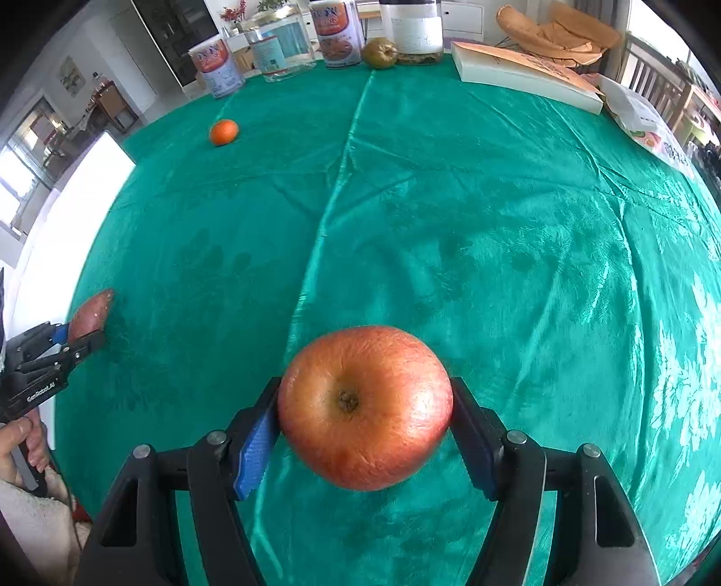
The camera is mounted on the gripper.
The apple at x=364, y=408 lies at roughly 8.4 centimetres from the camera.
Measured from the camera, the surface at x=428, y=134 is 20.0 centimetres away.
From the camera's viewpoint, the farther of the surface at x=148, y=313 and the surface at x=453, y=516 is the surface at x=148, y=313.
The surface at x=258, y=178 is at a depth of 21.2 centimetres.
The segment joining the apple at x=364, y=408 and the surface at x=516, y=169 has a length of 20.7 centimetres.
